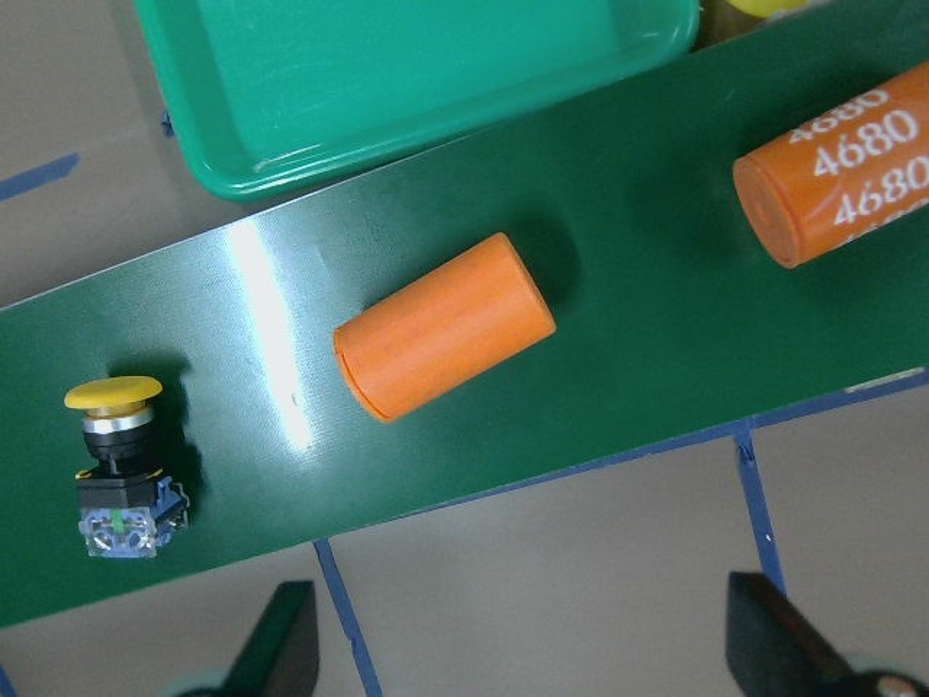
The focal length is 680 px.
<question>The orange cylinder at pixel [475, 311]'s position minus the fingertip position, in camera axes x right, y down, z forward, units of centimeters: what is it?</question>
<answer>(-0.9, -7.1, 8.1)</answer>
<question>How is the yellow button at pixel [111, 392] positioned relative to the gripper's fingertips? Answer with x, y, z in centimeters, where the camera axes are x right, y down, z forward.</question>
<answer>(-16.4, -3.9, 12.7)</answer>
